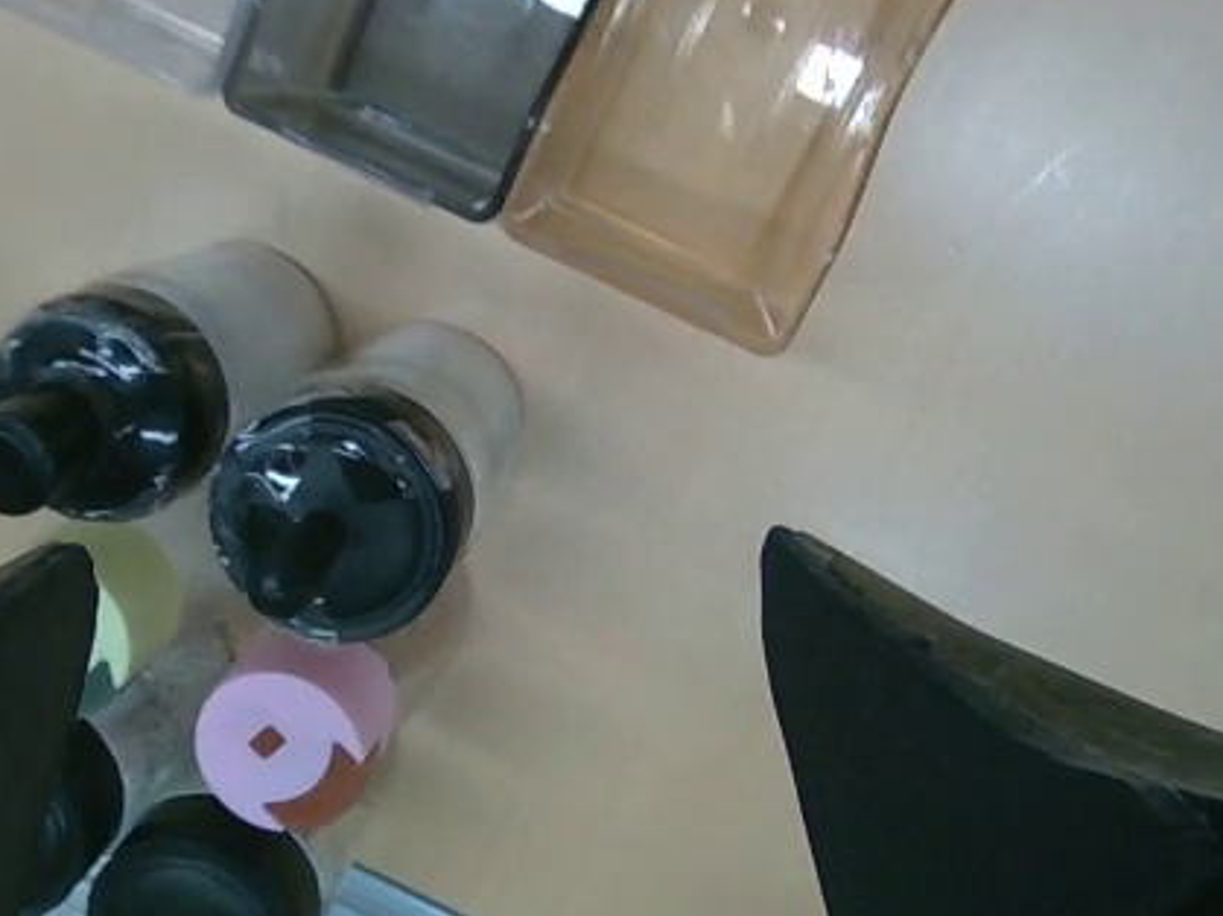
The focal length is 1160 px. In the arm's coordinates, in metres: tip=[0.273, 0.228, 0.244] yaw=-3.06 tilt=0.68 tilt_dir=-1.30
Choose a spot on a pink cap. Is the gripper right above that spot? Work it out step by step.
Pink cap: at (299, 724)
Going straight down, the gripper lands at: (556, 332)
Offset right in the image ≈ -0.056 m
Offset up in the image ≈ -0.087 m
Image right, in the arm's axes = (cos(yaw), sin(yaw)) = (cos(-3.06), sin(-3.06)) = (-0.997, -0.082)
Image up, in the arm's axes = (-sin(yaw), cos(yaw)) = (0.082, -0.997)
Move = offset right · image right + offset up · image up = -0.056 · (-0.997, -0.082) + (-0.087) · (0.082, -0.997) = (0.049, 0.091) m
New position = tip + move = (0.273, 0.228) + (0.049, 0.091) = (0.322, 0.319) m
Distance to move = √(0.049² + 0.091²) = 0.103 m
Lined up (within 0.02 m)? 0.103 ≥ 0.02, so no
